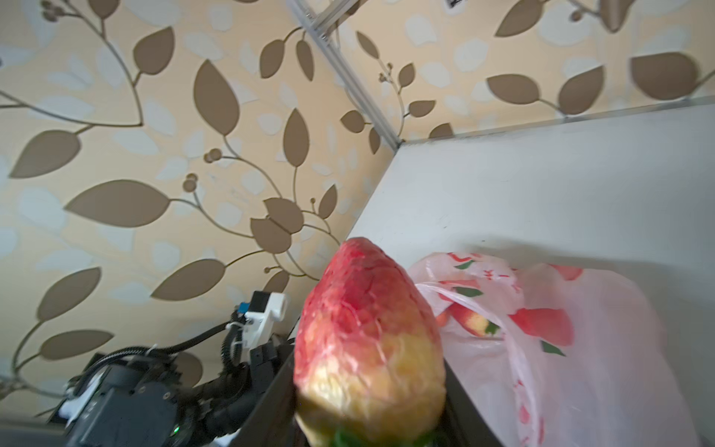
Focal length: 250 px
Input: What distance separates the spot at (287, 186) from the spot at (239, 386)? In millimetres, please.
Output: About 529mm.
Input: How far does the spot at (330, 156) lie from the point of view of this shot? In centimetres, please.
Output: About 81.0cm.
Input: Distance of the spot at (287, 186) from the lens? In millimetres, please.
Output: About 732mm.
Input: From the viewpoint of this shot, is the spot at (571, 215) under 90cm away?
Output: Yes.
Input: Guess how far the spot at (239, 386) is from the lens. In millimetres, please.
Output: About 282mm.
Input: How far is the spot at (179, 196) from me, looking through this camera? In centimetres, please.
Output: About 58.0cm.
